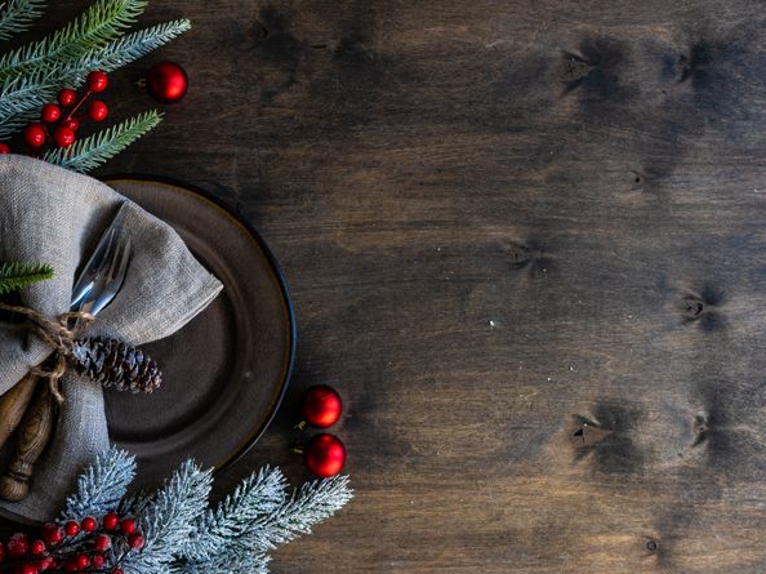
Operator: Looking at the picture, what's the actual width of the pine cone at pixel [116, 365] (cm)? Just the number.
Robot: 3.4
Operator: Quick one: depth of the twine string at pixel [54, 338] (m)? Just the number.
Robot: 0.899
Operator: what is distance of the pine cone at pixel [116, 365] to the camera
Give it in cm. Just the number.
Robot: 90.3
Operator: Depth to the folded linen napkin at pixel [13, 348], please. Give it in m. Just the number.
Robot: 0.902
